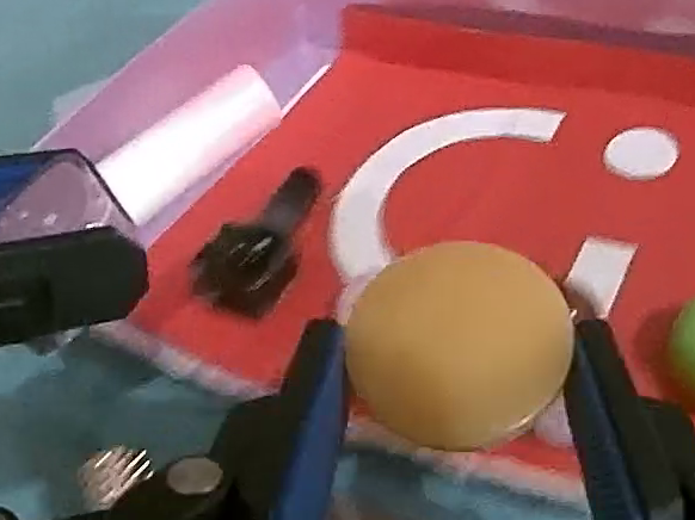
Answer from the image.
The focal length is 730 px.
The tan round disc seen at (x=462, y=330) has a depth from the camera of 11 cm.
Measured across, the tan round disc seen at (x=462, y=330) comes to 4 cm.
